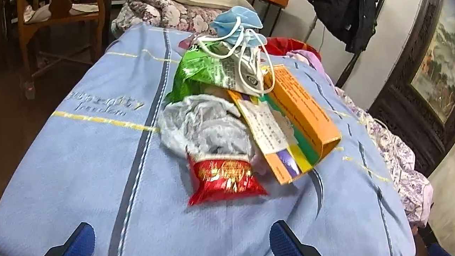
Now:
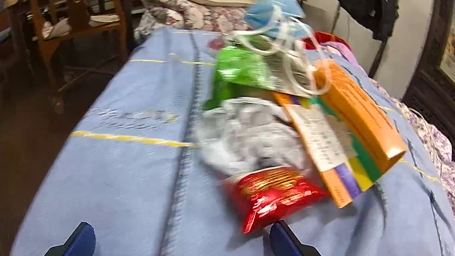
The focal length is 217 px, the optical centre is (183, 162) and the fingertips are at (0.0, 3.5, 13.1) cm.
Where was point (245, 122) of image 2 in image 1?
[202, 115]
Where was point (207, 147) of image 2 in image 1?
[167, 134]
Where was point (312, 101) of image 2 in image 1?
[260, 99]
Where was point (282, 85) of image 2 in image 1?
[235, 84]
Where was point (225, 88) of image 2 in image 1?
[186, 84]
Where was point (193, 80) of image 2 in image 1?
[162, 74]
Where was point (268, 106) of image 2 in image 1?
[222, 103]
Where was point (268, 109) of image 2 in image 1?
[222, 105]
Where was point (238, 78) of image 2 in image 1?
[198, 76]
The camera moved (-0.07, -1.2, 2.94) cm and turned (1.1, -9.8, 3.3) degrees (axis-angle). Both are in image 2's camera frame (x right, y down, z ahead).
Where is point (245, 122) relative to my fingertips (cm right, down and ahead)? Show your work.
Match in image 1: (202, 115)
Lens distortion: too large to triangulate
Depth by eye ≈ 13.7 cm
Right of the camera ≈ 4.1 cm
Down from the camera ≈ -2.7 cm
From the fingertips = (right, down, depth) - fingertips = (4.1, -2.7, 13.7) - (0.0, 3.5, 13.1) = (4.1, -6.2, 0.6) cm
If I closed now, would that point be between the fingertips? no
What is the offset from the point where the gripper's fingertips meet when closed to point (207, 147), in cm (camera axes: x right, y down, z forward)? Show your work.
Match in image 1: (167, 134)
Lens distortion: small
Without the rotation = (167, 134) rotated by (-1.1, 9.8, -3.3) degrees = (203, 138)
Shift in y = 138 - 147 = -9 px, too small to triangulate
Depth by eye ≈ 14.8 cm
Right of the camera = (x - centre x) * depth / focal length = (207 - 183) * 14.8 / 217 = 1.6 cm
Down from the camera = (y - centre y) * depth / focal length = (147 - 162) * 14.8 / 217 = -1.0 cm
From the fingertips = (right, down, depth) - fingertips = (1.6, -1.0, 14.8) - (0.0, 3.5, 13.1) = (1.6, -4.5, 1.7) cm
If I closed now, would that point be between the fingertips? no
